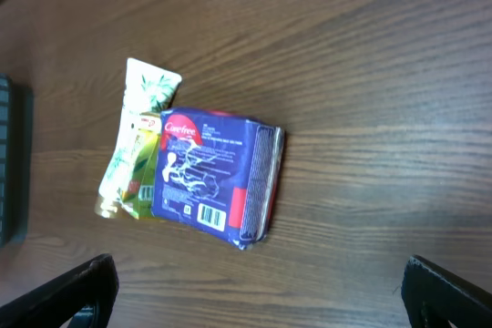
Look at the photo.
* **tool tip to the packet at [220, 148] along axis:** 19.1 centimetres
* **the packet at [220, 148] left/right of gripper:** Left
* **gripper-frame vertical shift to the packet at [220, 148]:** Down by 3.4 centimetres
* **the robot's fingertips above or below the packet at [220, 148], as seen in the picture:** Below
